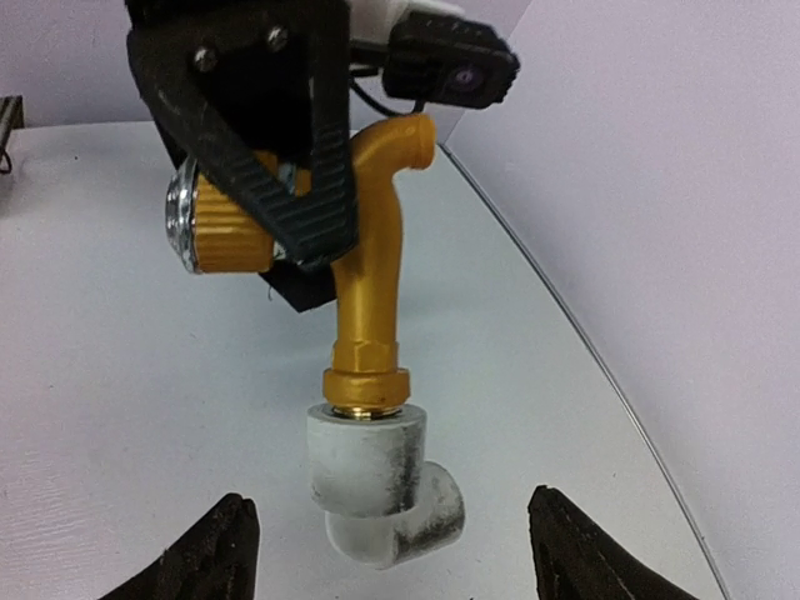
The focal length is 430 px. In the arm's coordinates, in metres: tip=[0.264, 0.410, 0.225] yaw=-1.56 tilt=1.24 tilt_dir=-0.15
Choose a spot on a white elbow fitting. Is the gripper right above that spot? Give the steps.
White elbow fitting: at (375, 481)
Where the gripper would land: (353, 538)
Offset right in the picture: about 0.000 m
Offset up in the picture: about 0.013 m
Picture right, in the arm's axes = (cos(yaw), sin(yaw)) = (cos(-1.56), sin(-1.56)) = (0.011, -1.000)
Picture up, in the arm's axes = (-sin(yaw), cos(yaw)) = (1.000, 0.011)
Move = offset right * picture right + offset up * picture up = 0.000 * (0.011, -1.000) + 0.013 * (1.000, 0.011) = (0.013, 0.000) m
Goal = tip + move = (0.264, 0.410) + (0.013, 0.000) = (0.277, 0.410) m
Distance to move = sqrt(0.013^2 + 0.000^2) = 0.013 m
Lined up (within 0.02 m)? 0.013 < 0.02, so yes
